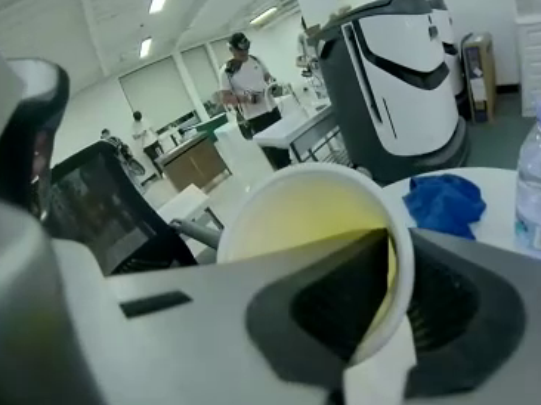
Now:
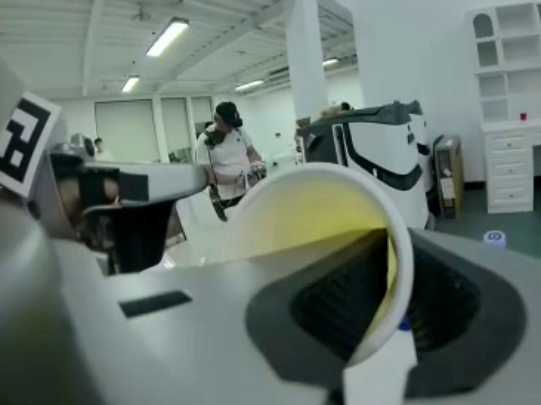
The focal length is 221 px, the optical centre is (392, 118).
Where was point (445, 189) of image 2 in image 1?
[476, 91]
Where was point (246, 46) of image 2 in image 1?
out of view
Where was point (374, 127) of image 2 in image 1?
[389, 21]
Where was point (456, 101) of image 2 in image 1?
out of view
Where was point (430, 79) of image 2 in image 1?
out of view
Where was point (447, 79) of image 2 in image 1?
out of view
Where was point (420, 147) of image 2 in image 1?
[446, 45]
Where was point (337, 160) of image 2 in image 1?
[353, 63]
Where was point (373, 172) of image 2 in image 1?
[392, 71]
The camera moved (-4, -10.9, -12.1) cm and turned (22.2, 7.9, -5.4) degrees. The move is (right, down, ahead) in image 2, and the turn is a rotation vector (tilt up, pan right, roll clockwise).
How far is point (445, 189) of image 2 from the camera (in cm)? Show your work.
Match in image 1: (476, 91)
Lens distortion: small
Without the rotation = (476, 91) rotated by (-22.2, -7.9, 5.4) degrees = (443, 184)
Disparity in y = 184 - 189 = -5 px, too small to triangulate
Estimated depth ≈ 174.1 cm
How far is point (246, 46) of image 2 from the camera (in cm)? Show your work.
Match in image 1: out of view, so can't triangulate
Estimated depth ≈ 340.4 cm
